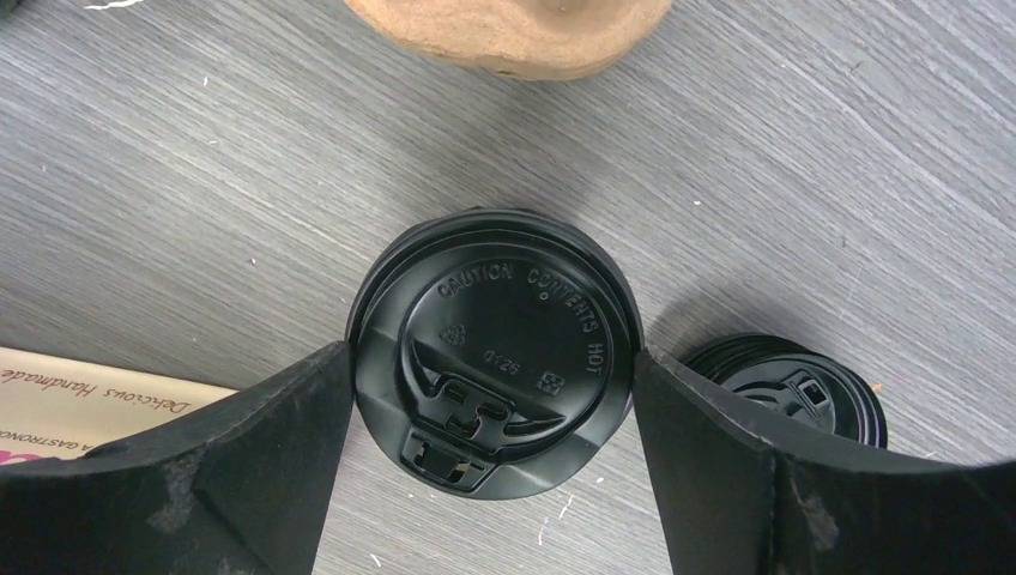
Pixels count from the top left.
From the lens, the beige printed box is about 10.4 inches away.
